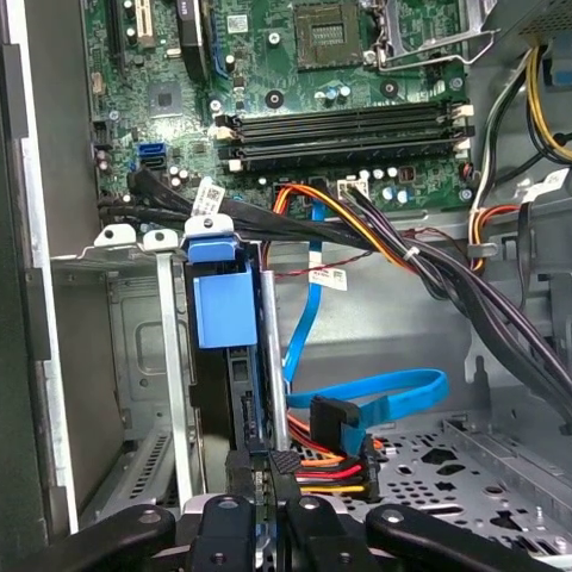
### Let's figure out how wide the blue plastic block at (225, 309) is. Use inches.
0.8 inches

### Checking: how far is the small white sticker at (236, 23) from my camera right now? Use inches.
12.1 inches

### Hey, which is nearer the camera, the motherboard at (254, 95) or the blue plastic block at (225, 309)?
the blue plastic block

